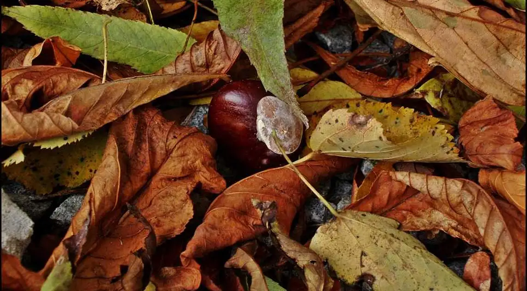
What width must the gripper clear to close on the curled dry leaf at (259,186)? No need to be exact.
around 2 centimeters

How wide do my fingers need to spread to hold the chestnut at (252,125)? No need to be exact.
around 3 centimeters

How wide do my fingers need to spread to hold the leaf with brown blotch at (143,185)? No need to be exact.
around 3 centimeters

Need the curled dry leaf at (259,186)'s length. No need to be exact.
around 6 centimeters

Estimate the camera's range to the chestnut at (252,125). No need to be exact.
around 27 centimeters

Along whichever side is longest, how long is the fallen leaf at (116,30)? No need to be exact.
around 6 centimeters

